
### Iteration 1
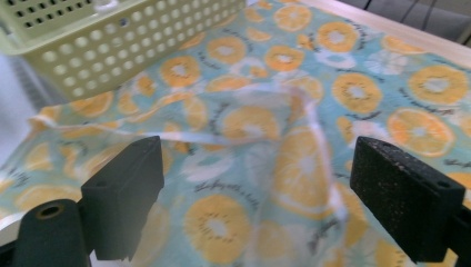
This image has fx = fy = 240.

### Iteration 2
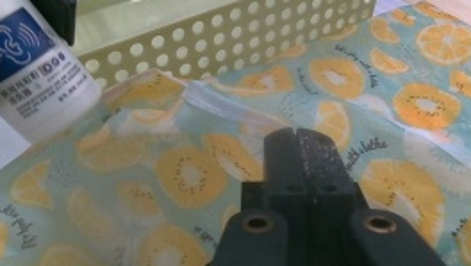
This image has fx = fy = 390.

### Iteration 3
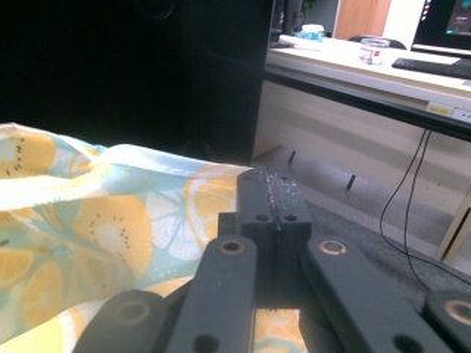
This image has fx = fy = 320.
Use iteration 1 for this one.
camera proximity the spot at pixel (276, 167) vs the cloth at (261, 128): the spot at pixel (276, 167)
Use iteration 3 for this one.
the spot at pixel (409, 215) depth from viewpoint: 1617 mm
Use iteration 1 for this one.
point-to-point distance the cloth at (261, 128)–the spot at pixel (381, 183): 155 mm
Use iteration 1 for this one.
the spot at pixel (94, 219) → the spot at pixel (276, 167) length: 144 mm
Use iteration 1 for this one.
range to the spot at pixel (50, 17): 361 mm
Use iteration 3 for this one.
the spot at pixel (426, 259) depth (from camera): 1386 mm
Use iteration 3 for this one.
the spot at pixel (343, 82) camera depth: 1355 mm
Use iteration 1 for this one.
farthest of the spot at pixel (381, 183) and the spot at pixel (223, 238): the spot at pixel (223, 238)
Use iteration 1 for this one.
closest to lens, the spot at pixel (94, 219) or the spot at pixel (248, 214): the spot at pixel (94, 219)
